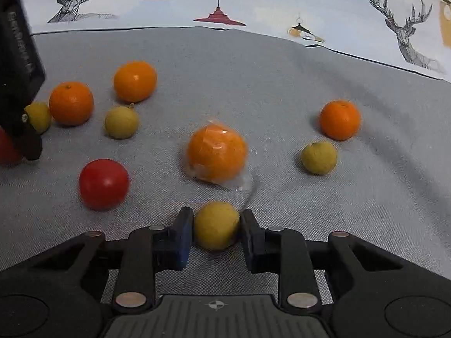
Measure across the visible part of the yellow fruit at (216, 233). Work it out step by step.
Actual span ≈ 2.3 cm
Edges: (216, 201), (216, 251)
Span in the image = 251 - 201 = 50 px
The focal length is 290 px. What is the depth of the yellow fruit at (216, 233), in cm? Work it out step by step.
Depth = focal length · actual span / span in the image = 290 · 2.3 / 50 = 13.3 cm
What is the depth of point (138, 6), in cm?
41.2
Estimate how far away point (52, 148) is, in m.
0.190
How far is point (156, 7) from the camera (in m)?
0.412
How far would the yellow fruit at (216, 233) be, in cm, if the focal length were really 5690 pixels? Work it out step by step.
Depth = focal length · actual span / span in the image = 5690 · 2.3 / 50 = 261.7 cm
